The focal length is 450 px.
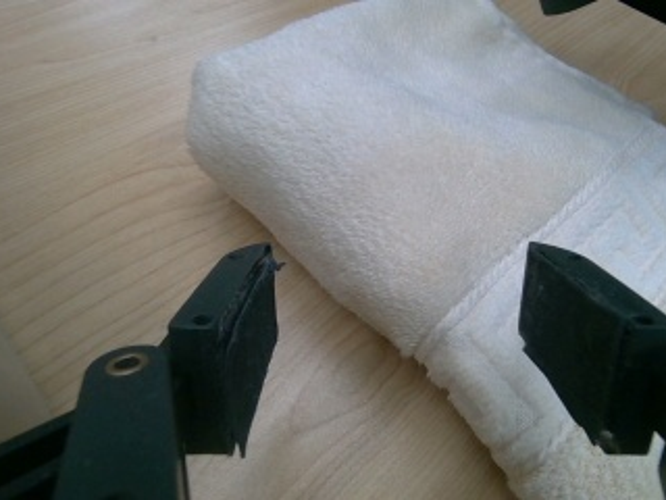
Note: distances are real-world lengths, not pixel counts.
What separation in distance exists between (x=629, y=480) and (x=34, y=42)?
0.323 m

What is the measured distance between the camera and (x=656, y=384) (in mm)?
68

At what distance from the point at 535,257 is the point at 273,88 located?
0.353 ft

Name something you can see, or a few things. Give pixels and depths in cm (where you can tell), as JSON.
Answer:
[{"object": "towel", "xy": [411, 134], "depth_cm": 16.0}, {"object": "hem band", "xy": [596, 230]}]

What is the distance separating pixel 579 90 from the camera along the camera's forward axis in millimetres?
199

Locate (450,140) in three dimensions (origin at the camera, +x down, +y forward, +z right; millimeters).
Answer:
(-40, 163, 43)

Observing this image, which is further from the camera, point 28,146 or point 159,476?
point 28,146

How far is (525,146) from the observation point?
17.0cm

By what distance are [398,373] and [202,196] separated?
11.2cm

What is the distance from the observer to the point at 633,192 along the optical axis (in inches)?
6.77

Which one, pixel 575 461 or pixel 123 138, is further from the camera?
pixel 123 138

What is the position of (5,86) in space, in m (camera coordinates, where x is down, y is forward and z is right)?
(-0.081, 0.230, -0.162)

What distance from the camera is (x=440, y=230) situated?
0.146 m

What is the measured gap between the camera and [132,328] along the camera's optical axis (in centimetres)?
16.5

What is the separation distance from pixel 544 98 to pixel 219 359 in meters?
0.186

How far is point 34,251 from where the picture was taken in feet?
0.589

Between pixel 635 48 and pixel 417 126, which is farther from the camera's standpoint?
pixel 635 48

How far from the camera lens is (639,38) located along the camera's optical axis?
0.312m
